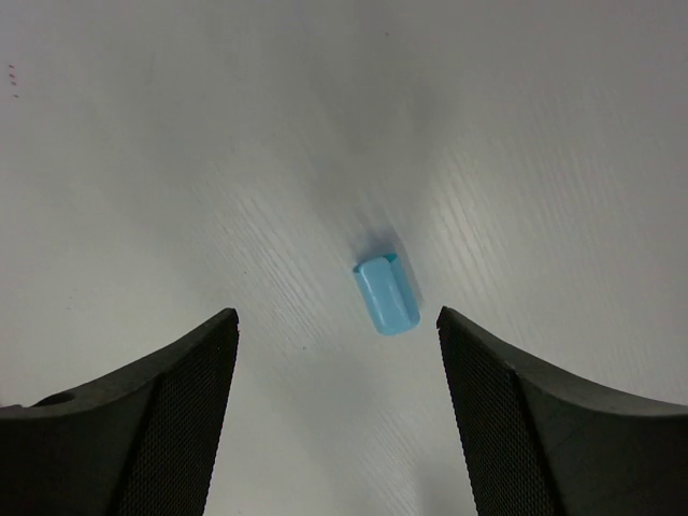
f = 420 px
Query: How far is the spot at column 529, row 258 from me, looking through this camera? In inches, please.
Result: 8.3in.
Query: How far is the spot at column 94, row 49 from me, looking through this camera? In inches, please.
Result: 7.2in.
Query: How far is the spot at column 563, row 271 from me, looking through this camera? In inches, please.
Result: 8.3in.
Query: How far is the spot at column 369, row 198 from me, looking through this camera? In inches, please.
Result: 7.9in.
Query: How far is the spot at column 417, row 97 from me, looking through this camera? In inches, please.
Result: 7.2in.
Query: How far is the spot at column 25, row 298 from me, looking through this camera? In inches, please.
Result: 9.2in.
